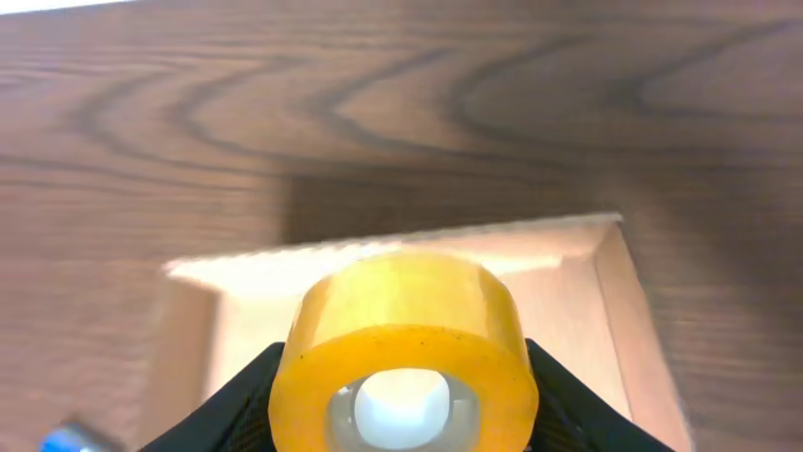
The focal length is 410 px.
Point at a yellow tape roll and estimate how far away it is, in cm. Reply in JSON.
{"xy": [414, 312], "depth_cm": 6.5}
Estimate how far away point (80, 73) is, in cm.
32.6
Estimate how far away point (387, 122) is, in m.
0.28
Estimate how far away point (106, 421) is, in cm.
28.9
